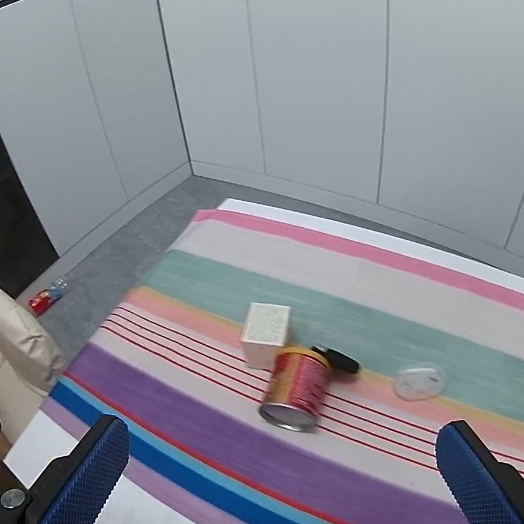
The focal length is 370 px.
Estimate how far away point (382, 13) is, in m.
0.729
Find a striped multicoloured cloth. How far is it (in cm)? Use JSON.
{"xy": [350, 506], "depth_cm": 29.5}
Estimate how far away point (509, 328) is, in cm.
40.4
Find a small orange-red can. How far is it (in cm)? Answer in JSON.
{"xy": [294, 397], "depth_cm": 31.5}
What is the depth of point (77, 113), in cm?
100.1
